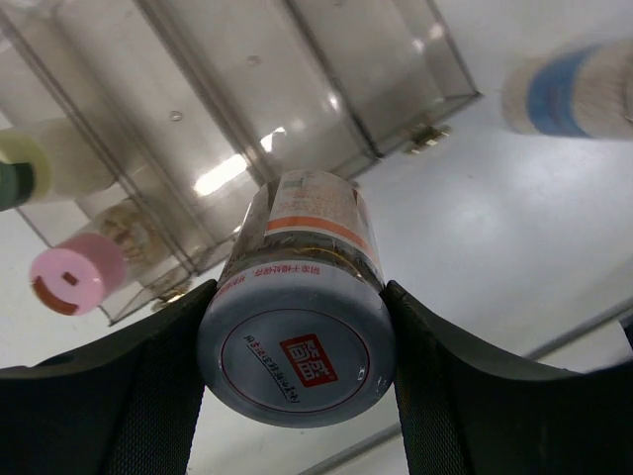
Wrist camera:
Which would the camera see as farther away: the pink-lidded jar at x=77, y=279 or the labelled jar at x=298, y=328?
The pink-lidded jar
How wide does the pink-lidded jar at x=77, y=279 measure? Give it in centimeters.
Approximately 5 cm
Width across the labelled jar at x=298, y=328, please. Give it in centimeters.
Approximately 6 cm
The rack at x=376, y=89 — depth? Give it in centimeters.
Approximately 32 cm
